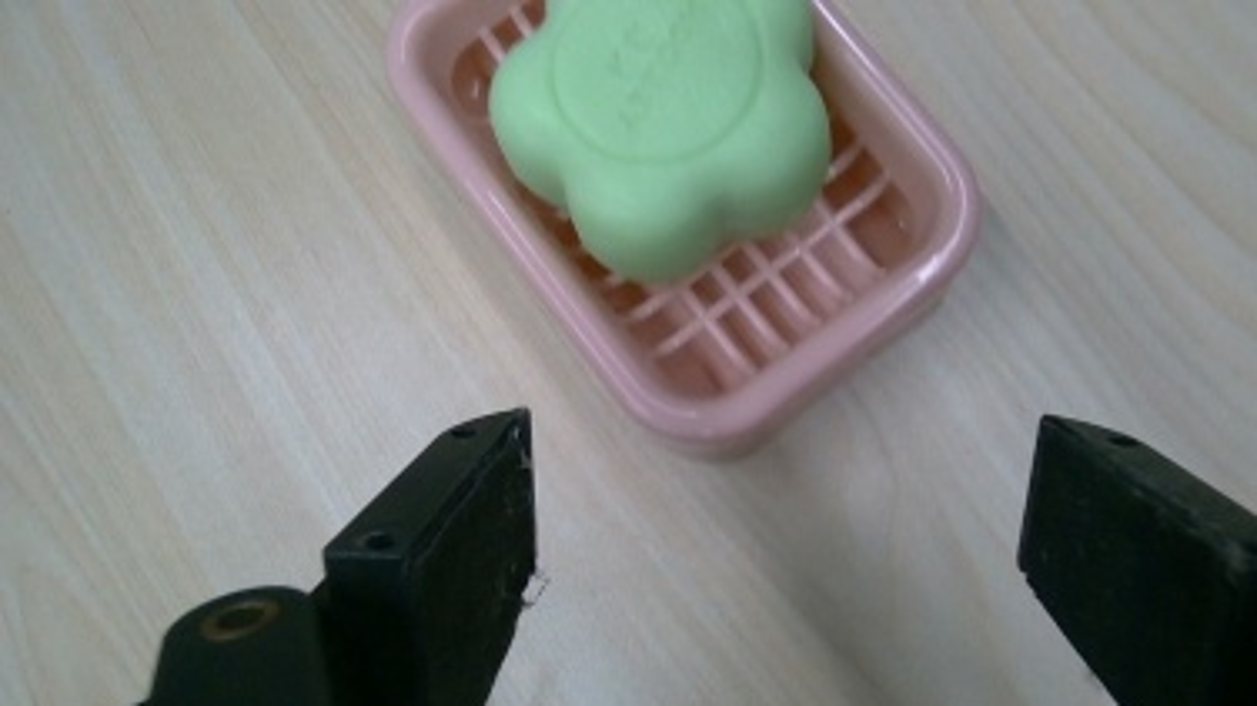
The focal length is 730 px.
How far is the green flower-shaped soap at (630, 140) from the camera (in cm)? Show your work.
Physical span ~ 6.2 cm
Edge pixels: (499, 140), (827, 140)
Span in pixels = 827 - 499 = 328 px
Distance = focal length * physical span / span in pixels = 730 * 6.2 / 328 = 13.8 cm
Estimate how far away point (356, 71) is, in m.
0.193
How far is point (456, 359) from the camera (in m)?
0.180
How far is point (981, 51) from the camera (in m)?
0.182
